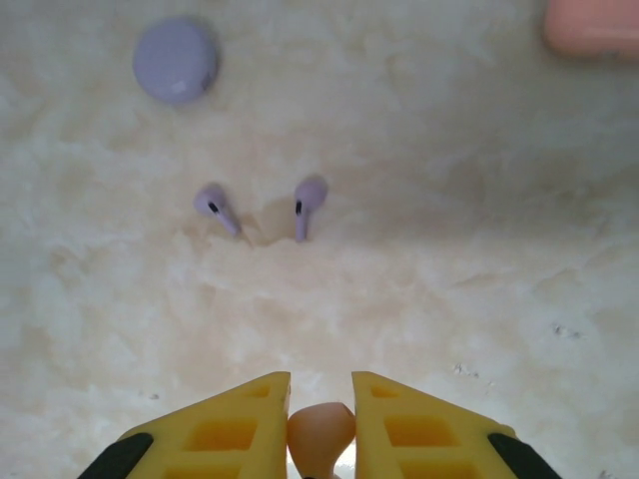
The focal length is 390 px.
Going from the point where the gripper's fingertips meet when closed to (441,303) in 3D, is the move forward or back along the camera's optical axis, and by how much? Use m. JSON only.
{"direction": "forward", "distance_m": 0.112}

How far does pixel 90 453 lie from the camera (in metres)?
0.242

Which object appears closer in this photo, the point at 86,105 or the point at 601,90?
the point at 601,90

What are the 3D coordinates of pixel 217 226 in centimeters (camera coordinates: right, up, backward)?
(-6.1, 1.0, -23.2)

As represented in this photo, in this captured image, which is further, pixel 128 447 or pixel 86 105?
pixel 86 105

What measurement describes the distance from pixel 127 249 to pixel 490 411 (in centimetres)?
22.7

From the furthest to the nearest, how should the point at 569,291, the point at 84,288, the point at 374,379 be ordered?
the point at 84,288 > the point at 569,291 > the point at 374,379

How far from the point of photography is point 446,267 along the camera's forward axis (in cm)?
20.6

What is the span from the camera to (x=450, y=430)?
6.6cm

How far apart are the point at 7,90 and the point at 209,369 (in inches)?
9.35

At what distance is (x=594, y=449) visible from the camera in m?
0.188

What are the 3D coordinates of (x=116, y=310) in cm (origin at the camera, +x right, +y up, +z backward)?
(-12.7, -4.2, -24.3)

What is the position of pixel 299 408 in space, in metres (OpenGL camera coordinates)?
(-0.012, -0.092, -0.218)

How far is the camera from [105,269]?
0.246 metres

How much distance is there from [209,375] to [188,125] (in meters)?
0.151

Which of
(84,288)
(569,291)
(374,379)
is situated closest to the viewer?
(374,379)

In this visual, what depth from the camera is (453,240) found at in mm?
206

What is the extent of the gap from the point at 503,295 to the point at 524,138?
0.082 m

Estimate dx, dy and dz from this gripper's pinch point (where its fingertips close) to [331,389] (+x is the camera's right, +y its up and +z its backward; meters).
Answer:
(0.006, -0.045, -0.121)

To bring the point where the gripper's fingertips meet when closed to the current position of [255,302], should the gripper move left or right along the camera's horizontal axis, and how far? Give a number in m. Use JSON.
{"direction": "left", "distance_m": 0.038}

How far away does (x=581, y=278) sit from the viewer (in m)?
0.193

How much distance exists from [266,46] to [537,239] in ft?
0.610

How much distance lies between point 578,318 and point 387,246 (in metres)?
0.100

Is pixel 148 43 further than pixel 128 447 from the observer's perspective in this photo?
Yes

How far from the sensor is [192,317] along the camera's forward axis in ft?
0.763

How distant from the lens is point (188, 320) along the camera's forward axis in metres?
0.233

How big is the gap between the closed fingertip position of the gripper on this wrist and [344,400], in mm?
130
